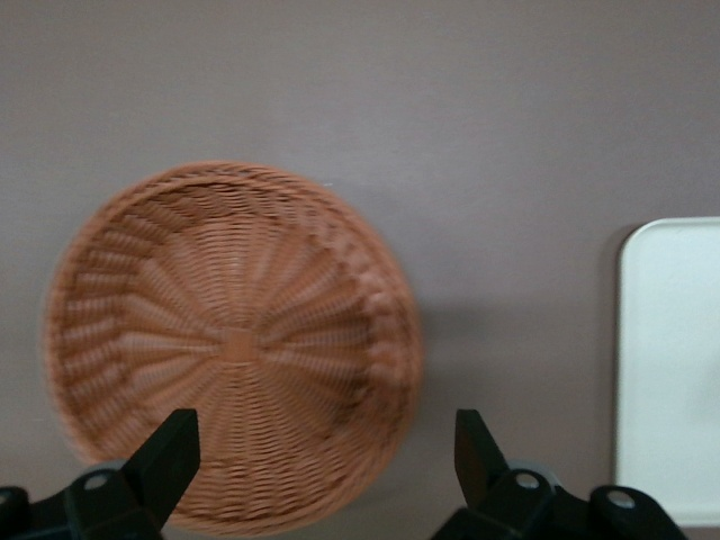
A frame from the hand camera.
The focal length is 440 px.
Can you tell how far the basket at [226, 350] is from the camera? Round it.
0.37 m

Along the viewing direction, how far away is point [369, 81]? Round it.
0.36 m

What distance separates point [658, 456] from the camera? Round it.
0.38 m

Camera distance of point [257, 210]? Round it.
0.35 m

Give the depth of point [146, 389] relative to the camera. Round it.
0.38 m

depth from camera for point [531, 393]
Round it.
0.38 m

